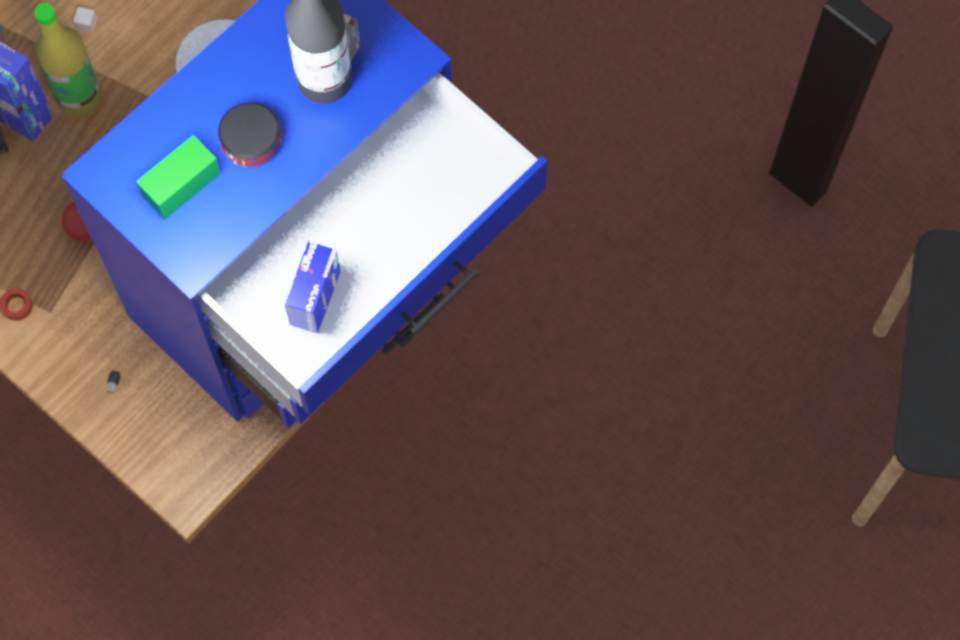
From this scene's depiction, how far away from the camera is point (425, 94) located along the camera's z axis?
9.722ft

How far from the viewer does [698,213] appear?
13.350 ft

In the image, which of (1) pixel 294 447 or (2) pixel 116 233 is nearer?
(2) pixel 116 233

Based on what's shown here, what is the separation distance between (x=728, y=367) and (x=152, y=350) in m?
1.196

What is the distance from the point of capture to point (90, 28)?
349.1cm

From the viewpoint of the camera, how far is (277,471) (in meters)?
3.890

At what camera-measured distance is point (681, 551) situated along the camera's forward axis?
3838mm

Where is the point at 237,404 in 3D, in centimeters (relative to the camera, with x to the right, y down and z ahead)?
(-38.3, 13.4, 325.4)

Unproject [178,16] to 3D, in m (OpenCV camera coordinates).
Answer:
(-0.515, -0.519, 3.518)

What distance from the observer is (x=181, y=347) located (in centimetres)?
313.4

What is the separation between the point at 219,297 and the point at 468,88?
141.6 centimetres

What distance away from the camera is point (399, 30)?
2.877 meters

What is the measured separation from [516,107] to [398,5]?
33.4cm

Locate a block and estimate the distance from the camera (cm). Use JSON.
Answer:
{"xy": [178, 177], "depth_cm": 274.2}

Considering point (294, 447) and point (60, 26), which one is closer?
point (60, 26)

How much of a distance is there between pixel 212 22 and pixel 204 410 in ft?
2.244

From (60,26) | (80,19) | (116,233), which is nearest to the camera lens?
(116,233)

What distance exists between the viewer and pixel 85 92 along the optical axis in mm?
3383
